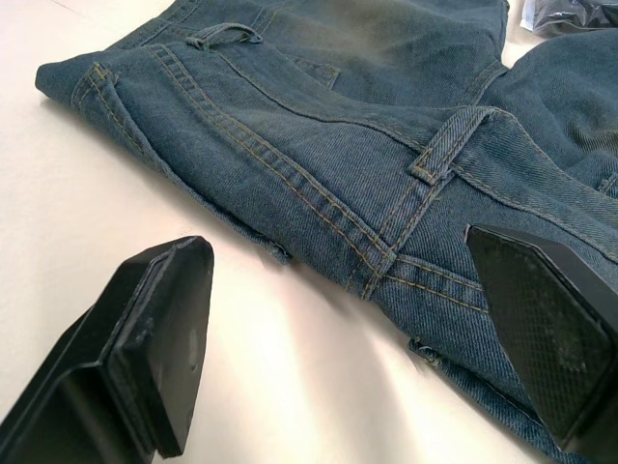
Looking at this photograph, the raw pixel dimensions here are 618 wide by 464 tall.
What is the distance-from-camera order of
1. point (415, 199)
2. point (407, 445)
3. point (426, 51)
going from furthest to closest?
point (426, 51), point (415, 199), point (407, 445)

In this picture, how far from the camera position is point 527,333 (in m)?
0.073

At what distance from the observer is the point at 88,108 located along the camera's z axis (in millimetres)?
201

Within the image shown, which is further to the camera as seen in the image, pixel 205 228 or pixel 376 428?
pixel 205 228

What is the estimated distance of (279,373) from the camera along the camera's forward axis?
138mm

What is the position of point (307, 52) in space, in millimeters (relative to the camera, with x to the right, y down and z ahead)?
(-1, -124, 266)

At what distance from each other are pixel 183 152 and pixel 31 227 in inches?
2.94

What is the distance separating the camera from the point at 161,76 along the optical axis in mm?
218

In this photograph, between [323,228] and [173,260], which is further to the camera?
[323,228]

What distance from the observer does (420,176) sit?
0.557 feet

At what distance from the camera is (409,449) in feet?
0.416

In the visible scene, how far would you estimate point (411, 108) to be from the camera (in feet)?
0.707

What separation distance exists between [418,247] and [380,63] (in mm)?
164

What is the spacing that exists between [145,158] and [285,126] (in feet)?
0.232

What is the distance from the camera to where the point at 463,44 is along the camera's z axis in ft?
0.908

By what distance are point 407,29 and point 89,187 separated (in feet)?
0.816

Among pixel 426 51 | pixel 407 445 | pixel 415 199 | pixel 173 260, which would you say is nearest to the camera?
pixel 173 260

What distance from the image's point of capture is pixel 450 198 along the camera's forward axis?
0.167 m

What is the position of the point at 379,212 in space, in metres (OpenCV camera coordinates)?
(0.029, -0.006, 0.157)

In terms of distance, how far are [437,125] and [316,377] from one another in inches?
5.56

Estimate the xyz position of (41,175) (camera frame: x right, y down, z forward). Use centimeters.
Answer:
(-13.3, -2.6, 18.5)

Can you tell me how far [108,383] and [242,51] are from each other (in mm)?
240

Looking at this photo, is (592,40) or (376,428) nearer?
(376,428)
